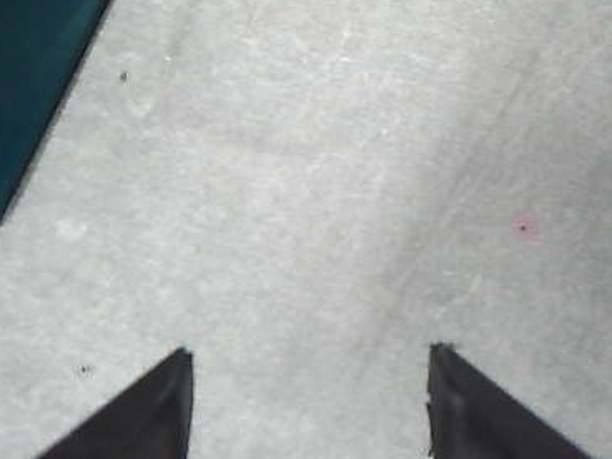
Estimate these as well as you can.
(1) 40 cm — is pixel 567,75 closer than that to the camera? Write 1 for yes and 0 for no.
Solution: 1
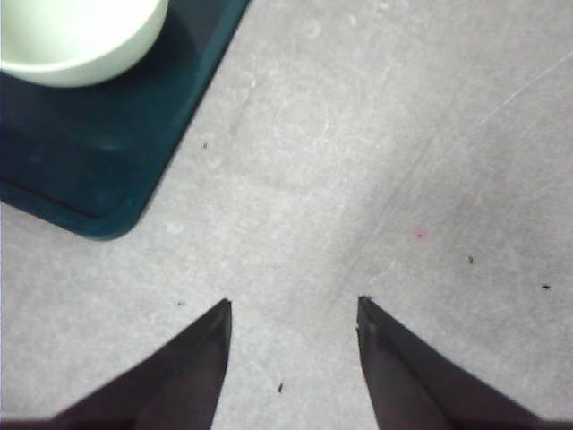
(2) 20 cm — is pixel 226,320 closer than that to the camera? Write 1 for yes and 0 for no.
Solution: 1
